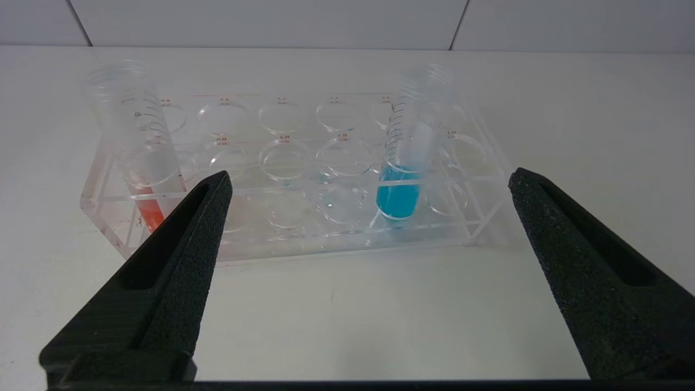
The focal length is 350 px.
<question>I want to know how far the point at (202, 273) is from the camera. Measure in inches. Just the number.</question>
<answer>3.6</answer>
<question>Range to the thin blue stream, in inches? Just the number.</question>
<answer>not found</answer>
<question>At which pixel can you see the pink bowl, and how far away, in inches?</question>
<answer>not in view</answer>
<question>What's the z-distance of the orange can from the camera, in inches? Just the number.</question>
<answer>no orange can visible</answer>
